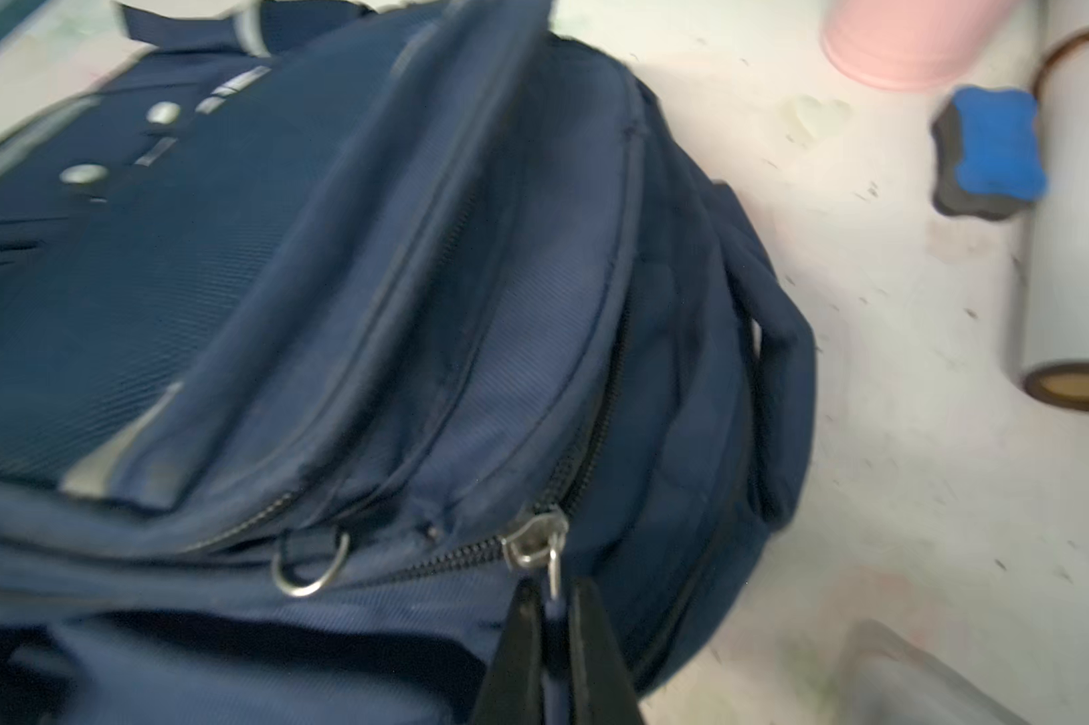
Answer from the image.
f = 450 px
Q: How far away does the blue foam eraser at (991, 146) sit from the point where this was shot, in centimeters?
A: 22.7 cm
